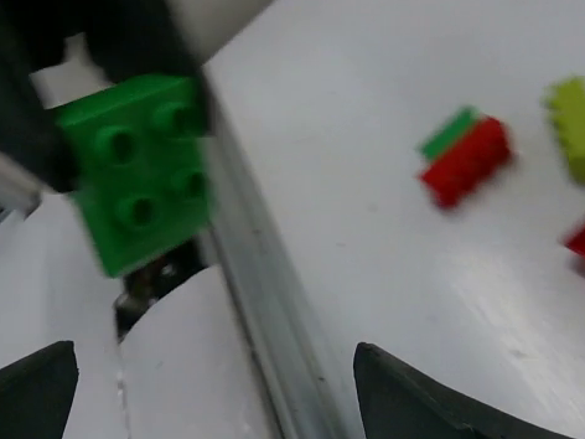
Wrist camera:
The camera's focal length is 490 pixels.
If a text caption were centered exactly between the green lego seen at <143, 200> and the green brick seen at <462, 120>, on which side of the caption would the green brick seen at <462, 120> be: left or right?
right
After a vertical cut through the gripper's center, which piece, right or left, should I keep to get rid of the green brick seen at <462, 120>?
left
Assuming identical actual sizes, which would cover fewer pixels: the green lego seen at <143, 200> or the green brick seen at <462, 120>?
the green brick
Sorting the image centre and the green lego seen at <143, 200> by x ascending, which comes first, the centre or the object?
the object
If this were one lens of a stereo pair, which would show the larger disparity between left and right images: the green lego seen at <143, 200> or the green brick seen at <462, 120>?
the green lego
